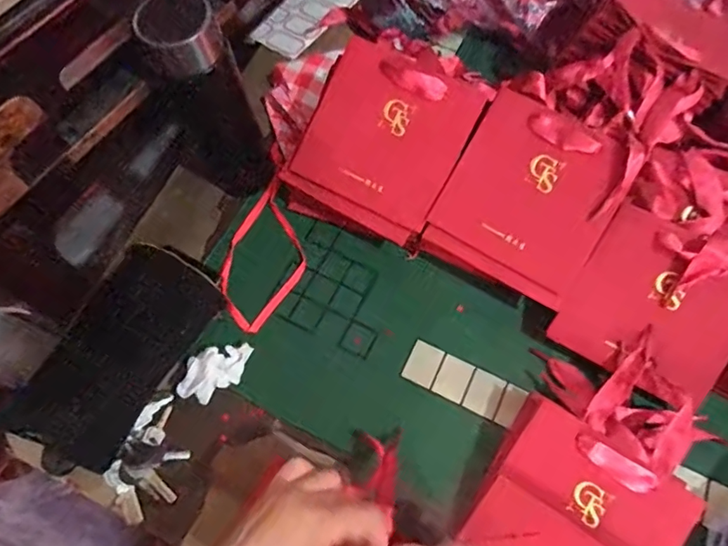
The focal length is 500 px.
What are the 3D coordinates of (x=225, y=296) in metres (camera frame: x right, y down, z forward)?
(-0.133, 0.023, 0.486)

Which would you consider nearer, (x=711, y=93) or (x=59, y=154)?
(x=59, y=154)

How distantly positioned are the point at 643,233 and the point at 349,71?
0.302 meters

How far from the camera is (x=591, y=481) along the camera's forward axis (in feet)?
1.317

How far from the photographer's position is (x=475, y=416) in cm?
46.0

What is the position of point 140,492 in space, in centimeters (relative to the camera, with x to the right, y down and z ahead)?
(-19.2, 18.9, 43.4)

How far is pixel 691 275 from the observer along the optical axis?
427 mm

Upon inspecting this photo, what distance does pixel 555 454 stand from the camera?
0.404m

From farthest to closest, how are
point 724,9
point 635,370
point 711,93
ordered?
point 724,9 > point 711,93 > point 635,370

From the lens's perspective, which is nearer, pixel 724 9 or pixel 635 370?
pixel 635 370

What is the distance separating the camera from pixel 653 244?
0.445 meters

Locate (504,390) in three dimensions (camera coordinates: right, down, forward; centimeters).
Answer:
(13.0, 10.9, 46.8)

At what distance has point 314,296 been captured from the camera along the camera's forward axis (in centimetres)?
50.7

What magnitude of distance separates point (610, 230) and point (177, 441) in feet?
1.416

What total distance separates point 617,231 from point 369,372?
0.853 feet

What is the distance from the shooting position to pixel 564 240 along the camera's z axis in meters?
0.455

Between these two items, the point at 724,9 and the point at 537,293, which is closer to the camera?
the point at 537,293

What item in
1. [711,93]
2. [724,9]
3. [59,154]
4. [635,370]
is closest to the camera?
[59,154]

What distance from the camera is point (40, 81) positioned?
13.57 inches

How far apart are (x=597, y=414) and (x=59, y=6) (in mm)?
494

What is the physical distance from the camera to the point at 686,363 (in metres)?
0.436

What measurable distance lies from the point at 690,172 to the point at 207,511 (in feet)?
1.716

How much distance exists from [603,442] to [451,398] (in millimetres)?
129
